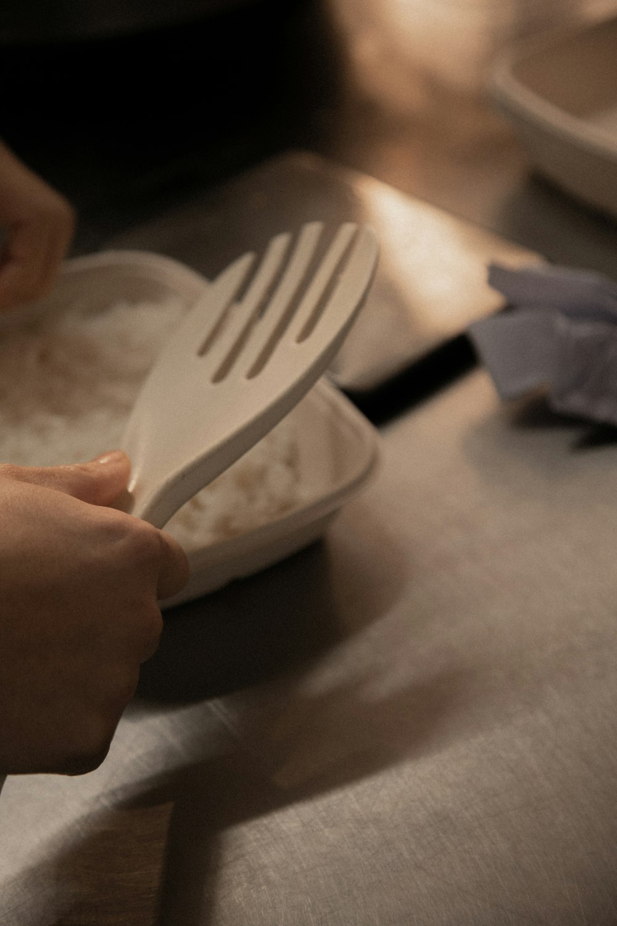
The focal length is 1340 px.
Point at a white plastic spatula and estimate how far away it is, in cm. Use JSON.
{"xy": [244, 361], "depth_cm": 49.5}
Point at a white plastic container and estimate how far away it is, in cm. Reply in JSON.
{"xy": [315, 420], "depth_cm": 52.7}
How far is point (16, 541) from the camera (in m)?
0.402
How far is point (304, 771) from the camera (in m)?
0.458
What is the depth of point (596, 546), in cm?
51.8
